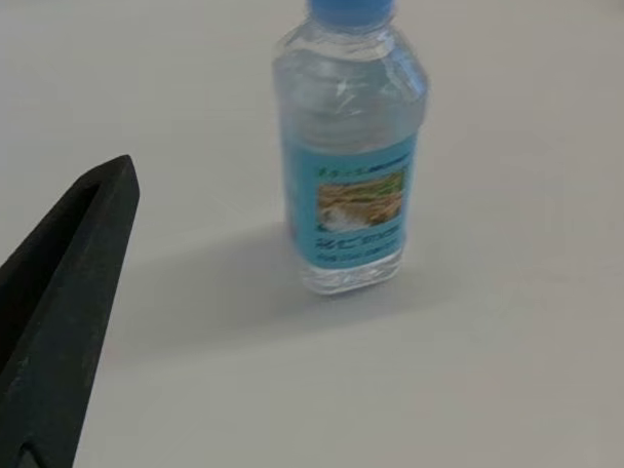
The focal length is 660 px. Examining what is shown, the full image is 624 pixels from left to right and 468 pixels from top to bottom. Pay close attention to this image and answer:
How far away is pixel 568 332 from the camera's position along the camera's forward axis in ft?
1.089

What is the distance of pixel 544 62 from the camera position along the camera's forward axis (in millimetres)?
461

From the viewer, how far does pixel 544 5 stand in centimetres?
50.1

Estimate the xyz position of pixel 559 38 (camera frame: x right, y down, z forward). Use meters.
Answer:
(0.184, -0.146, 0.477)

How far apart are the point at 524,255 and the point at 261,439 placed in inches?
6.76

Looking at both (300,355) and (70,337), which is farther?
(300,355)

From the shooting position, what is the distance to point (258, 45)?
1.572ft

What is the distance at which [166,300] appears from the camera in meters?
0.352

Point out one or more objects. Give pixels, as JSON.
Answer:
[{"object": "soda water", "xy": [348, 125]}]

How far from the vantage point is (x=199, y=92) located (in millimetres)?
451

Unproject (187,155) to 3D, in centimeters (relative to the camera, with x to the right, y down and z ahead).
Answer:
(-7.7, -4.9, 41.5)

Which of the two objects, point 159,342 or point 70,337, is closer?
point 70,337

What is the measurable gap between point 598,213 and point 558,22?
0.188 meters

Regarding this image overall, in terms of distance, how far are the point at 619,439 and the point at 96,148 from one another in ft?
1.102

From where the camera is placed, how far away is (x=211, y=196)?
39.3 centimetres

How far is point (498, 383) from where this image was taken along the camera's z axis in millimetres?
317

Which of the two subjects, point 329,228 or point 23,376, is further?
point 329,228

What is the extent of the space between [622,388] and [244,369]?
18.2 cm
